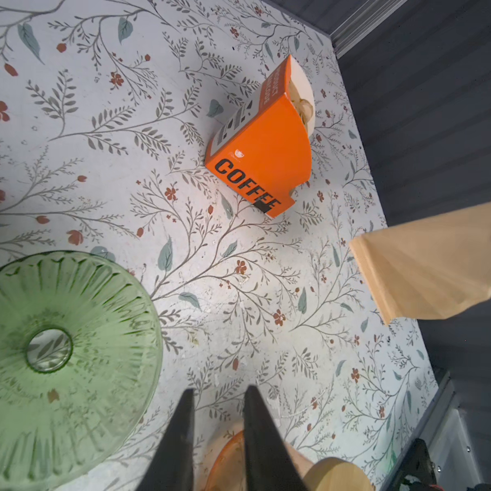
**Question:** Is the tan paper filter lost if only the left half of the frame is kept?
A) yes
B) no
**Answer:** A

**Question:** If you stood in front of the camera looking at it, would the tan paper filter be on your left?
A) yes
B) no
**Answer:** A

